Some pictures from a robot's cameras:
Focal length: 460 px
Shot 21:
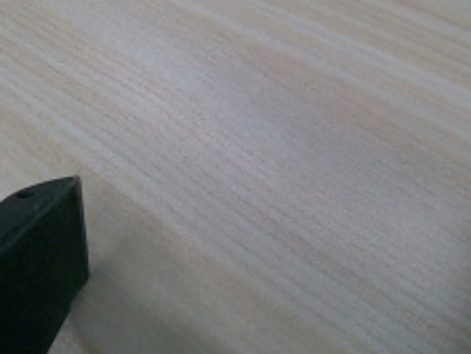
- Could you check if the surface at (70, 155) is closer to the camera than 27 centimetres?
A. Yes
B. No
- A. Yes
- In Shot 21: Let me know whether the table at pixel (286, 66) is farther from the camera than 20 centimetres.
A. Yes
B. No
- B. No
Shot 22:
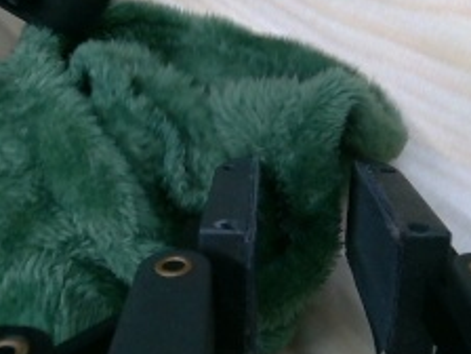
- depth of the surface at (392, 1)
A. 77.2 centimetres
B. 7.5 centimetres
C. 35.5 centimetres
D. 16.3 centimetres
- D. 16.3 centimetres
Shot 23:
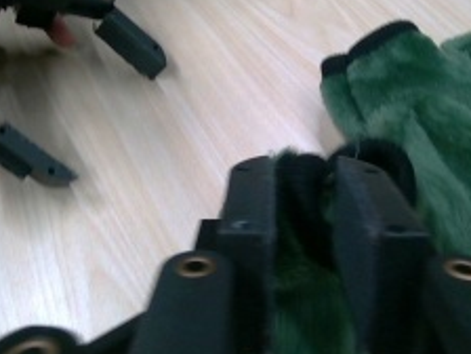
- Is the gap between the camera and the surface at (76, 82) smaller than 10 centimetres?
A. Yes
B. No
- B. No
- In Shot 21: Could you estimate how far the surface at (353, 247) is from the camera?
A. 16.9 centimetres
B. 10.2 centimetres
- B. 10.2 centimetres
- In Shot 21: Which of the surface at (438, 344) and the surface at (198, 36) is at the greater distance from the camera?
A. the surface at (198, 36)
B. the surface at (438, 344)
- A. the surface at (198, 36)
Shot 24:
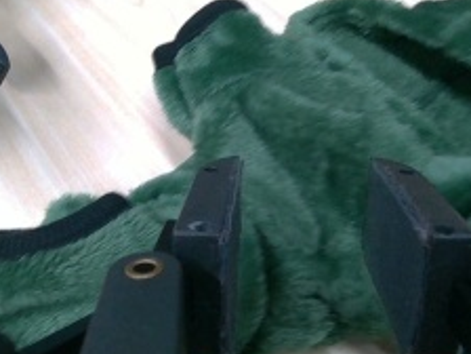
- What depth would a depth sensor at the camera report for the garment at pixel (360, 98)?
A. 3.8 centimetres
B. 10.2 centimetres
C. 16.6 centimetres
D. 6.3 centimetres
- C. 16.6 centimetres
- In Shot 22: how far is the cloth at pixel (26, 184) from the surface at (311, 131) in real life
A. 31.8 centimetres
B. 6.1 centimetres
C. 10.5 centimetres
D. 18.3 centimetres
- B. 6.1 centimetres
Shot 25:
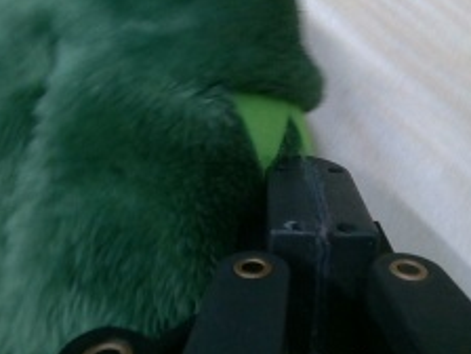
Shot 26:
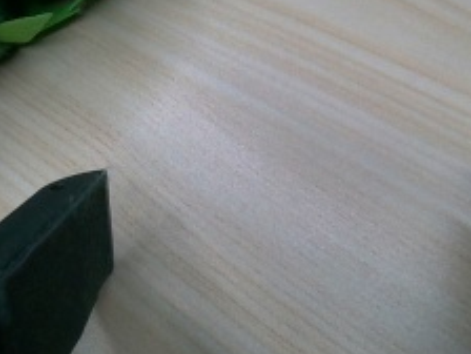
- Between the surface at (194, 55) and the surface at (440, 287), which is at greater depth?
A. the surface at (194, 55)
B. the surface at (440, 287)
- A. the surface at (194, 55)
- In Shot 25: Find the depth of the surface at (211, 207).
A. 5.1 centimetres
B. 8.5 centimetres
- B. 8.5 centimetres
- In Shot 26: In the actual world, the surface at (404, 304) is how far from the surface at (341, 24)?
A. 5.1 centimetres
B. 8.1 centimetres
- B. 8.1 centimetres
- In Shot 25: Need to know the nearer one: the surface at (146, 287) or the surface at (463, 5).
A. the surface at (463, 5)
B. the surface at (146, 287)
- B. the surface at (146, 287)
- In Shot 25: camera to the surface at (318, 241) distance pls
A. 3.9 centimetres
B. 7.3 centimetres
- B. 7.3 centimetres
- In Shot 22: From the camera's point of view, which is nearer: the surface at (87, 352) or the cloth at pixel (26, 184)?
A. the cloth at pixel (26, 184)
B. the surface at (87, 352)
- B. the surface at (87, 352)
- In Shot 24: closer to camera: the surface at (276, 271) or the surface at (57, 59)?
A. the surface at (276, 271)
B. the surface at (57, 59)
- A. the surface at (276, 271)
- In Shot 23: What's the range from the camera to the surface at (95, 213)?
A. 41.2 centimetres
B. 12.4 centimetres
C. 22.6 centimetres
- C. 22.6 centimetres
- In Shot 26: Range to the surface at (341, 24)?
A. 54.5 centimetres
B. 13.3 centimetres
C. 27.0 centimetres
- B. 13.3 centimetres
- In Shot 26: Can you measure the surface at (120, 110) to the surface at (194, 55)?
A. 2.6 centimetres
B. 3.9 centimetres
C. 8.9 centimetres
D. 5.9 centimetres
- A. 2.6 centimetres
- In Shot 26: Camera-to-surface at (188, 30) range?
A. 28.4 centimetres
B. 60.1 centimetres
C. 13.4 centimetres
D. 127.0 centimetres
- C. 13.4 centimetres
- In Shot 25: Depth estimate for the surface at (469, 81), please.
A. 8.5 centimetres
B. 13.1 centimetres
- B. 13.1 centimetres
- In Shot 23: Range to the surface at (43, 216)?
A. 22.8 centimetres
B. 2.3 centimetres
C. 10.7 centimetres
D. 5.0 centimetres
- A. 22.8 centimetres
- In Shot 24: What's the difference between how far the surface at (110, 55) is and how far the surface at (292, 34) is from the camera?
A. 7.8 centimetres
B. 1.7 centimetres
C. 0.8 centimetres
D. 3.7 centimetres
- D. 3.7 centimetres
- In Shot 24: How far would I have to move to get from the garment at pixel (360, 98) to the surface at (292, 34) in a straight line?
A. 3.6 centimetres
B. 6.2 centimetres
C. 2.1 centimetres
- B. 6.2 centimetres
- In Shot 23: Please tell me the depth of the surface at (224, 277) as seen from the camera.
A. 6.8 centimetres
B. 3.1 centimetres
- A. 6.8 centimetres
